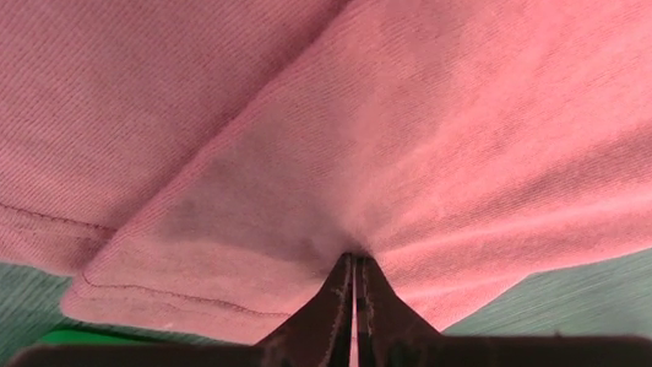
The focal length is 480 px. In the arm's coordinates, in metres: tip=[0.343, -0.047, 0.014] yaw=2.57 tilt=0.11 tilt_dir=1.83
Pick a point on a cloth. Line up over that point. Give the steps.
Cloth: pixel (482, 97)
Spot straight below the gripper: (356, 260)
Gap right in the picture ≈ 0.026 m
Gap up in the picture ≈ 0.068 m
Picture right, in the arm's axes = (cos(yaw), sin(yaw)) = (cos(2.57), sin(2.57)) = (-0.841, 0.541)
Picture up, in the arm's axes = (-sin(yaw), cos(yaw)) = (-0.541, -0.841)
Move = gap right * picture right + gap up * picture up = 0.026 * (-0.841, 0.541) + 0.068 * (-0.541, -0.841) = (-0.059, -0.043) m
Target = tip + move = (0.343, -0.047) + (-0.059, -0.043) = (0.284, -0.090) m
Length of the move = sqrt((-0.059)^2 + (-0.043)^2) = 0.073 m
Lined up already (within 0.02 m)? 0.073 >= 0.02, so no
